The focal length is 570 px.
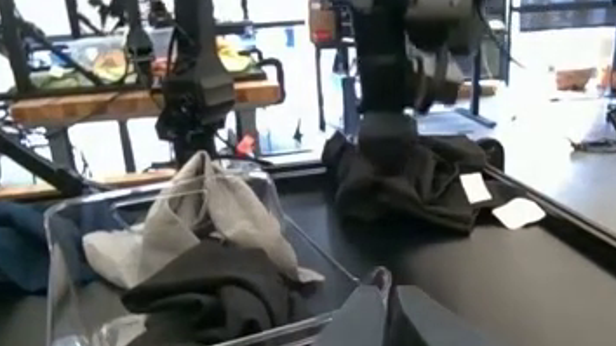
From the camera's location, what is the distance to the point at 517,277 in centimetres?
47.3

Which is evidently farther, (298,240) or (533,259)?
(298,240)

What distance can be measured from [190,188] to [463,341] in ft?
1.252

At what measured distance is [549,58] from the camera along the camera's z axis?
357.9 cm

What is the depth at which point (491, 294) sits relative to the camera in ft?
1.477

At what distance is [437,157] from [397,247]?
15.4cm

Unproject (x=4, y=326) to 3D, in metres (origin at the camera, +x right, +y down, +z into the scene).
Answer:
(-0.247, 0.126, 0.466)

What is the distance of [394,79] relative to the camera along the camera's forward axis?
58.4cm

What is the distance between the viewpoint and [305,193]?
28.43 inches

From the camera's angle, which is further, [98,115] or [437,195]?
[98,115]

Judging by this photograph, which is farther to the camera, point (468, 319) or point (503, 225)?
point (503, 225)

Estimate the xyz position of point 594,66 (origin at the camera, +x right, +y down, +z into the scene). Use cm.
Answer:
(186.2, -68.9, 360.7)

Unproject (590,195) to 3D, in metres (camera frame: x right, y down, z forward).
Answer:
(1.305, 0.102, 2.514)

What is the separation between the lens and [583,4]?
3515 millimetres

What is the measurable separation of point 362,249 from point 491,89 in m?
3.121

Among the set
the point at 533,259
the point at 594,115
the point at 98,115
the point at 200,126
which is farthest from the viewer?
the point at 594,115

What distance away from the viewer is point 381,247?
1.810 feet

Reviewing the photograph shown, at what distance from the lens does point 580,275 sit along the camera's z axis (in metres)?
0.468

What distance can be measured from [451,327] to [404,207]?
1.702ft

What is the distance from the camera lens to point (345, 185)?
2.012ft

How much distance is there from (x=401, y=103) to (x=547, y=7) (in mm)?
3376

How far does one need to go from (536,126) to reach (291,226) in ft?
11.172

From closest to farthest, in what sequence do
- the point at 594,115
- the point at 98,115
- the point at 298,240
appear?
1. the point at 298,240
2. the point at 98,115
3. the point at 594,115
